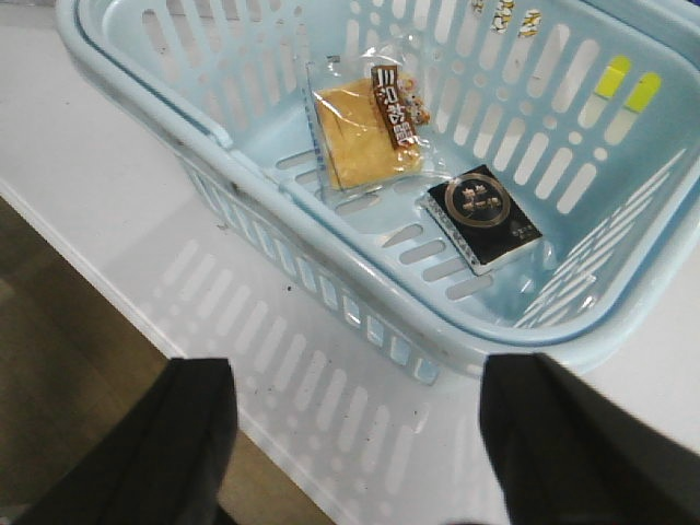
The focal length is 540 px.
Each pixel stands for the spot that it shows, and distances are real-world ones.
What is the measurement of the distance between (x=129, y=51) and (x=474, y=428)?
31.5 centimetres

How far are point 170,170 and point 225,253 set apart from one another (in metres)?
0.095

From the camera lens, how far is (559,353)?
0.189 m

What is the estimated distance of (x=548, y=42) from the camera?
32.5 centimetres

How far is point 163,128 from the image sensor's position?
24.3cm

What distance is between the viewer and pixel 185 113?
0.243 meters

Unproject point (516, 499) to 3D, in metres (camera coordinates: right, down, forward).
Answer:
(0.028, 0.041, 0.090)

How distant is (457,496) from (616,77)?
0.269 meters

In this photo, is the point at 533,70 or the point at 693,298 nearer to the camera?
the point at 533,70

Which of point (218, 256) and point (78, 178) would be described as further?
point (78, 178)

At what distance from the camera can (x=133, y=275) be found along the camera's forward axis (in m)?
0.407

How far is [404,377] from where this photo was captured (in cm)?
37.5

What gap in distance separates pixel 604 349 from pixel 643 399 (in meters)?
0.220

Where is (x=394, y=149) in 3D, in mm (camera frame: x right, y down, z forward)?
(35, -73, 390)

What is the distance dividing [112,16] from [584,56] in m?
0.265

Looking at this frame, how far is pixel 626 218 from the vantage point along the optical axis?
28.2cm

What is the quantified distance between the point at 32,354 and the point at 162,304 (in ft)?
3.303

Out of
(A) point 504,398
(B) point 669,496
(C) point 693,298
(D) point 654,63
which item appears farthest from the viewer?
(C) point 693,298

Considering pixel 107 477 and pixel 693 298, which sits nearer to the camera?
pixel 107 477

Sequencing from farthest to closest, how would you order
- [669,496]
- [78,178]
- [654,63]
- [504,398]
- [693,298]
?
[78,178] > [693,298] > [654,63] > [504,398] > [669,496]

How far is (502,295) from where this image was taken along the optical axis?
1.302ft

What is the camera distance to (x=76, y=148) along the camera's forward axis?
1.513ft

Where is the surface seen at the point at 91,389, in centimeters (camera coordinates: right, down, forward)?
(-55.0, 30.2, 117.2)
